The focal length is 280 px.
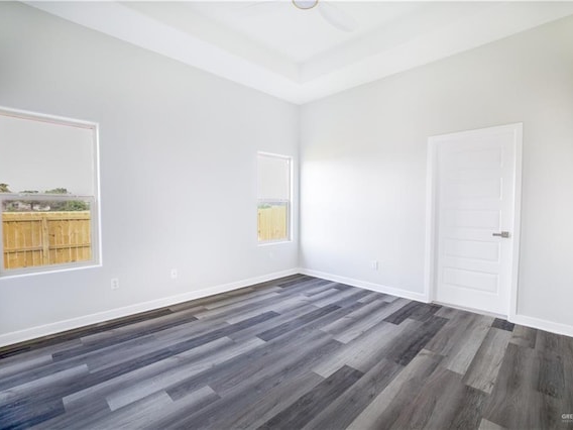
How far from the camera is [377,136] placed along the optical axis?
4282 mm

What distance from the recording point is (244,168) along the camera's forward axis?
4610 mm

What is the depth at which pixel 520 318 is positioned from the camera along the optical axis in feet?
10.1

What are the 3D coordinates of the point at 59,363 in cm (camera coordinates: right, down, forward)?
(-194, 127, 249)

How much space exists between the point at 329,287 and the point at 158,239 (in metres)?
2.64

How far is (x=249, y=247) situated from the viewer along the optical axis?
186 inches

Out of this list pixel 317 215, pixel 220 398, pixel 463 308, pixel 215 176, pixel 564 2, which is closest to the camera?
pixel 220 398

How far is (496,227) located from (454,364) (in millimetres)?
1820

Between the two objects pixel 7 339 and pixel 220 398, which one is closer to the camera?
pixel 220 398

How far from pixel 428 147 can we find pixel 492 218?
1.19m

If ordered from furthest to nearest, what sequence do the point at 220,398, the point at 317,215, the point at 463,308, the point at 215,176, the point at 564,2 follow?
1. the point at 317,215
2. the point at 215,176
3. the point at 463,308
4. the point at 564,2
5. the point at 220,398

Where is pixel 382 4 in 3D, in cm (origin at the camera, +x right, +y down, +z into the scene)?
(106, -232, 308)

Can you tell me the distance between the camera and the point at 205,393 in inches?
81.4

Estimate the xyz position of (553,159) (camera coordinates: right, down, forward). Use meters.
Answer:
(2.79, -0.58, 2.86)

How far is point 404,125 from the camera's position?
399 centimetres

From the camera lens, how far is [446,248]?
12.2 ft

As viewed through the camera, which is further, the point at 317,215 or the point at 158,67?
the point at 317,215

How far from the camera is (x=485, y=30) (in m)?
3.00

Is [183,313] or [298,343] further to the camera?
[183,313]

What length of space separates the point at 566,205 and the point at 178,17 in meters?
4.55

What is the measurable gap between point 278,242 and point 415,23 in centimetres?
374

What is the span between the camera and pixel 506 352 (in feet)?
8.25

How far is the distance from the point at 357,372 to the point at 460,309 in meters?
2.11
